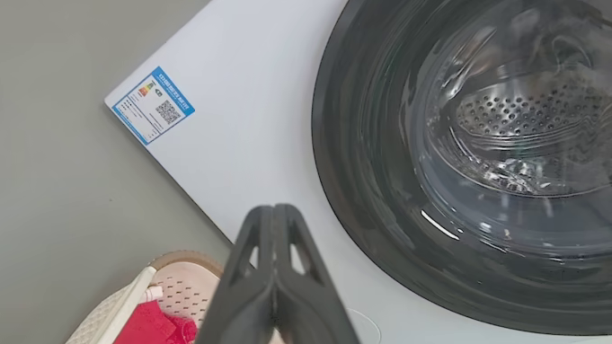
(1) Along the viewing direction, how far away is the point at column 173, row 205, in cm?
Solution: 62.2 centimetres
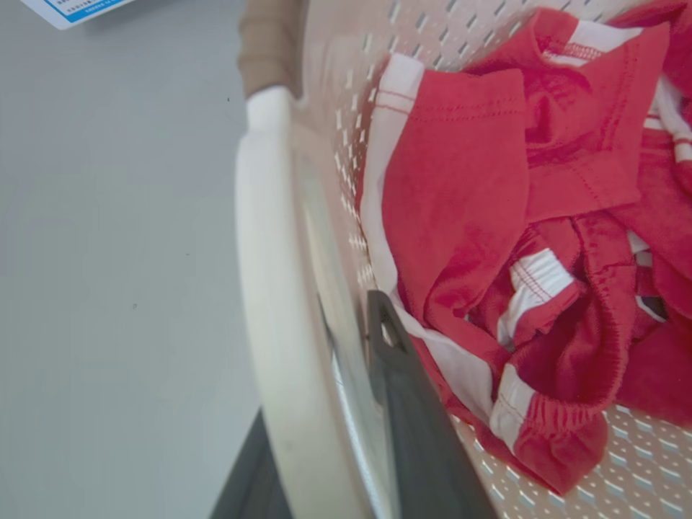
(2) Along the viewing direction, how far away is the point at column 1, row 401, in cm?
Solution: 20.1 centimetres
